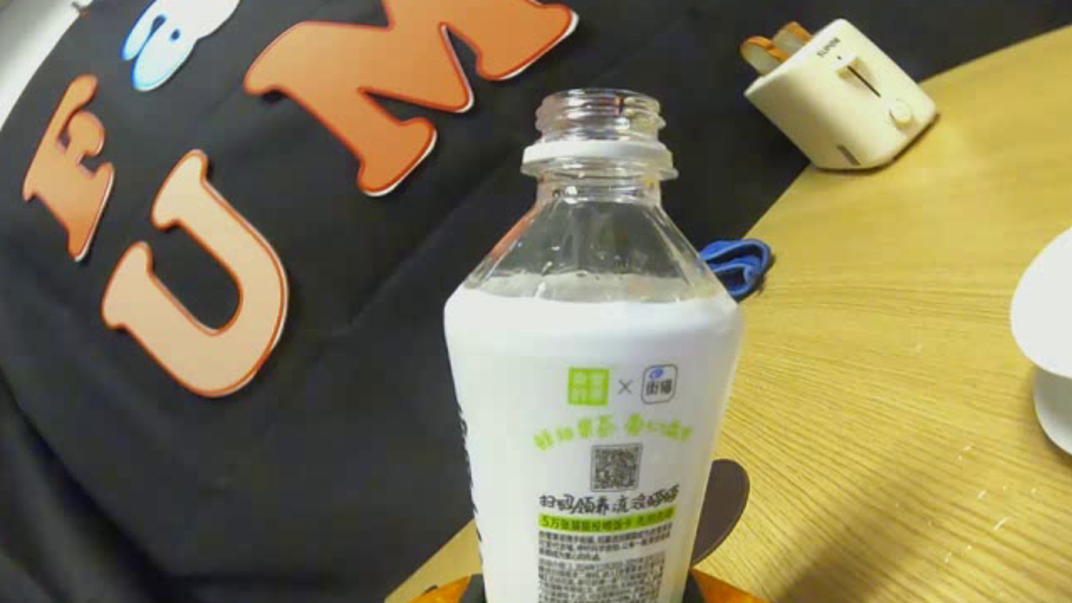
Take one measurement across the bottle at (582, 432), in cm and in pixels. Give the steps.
Physical size ≈ 4.8 cm
Endpoints: (466, 445), (721, 418)
Size in pixels = √((721 - 466)² + (445 - 418)²) = 256 px
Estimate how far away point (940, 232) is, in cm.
31.5
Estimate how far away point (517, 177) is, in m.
0.609
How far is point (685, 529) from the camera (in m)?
0.103
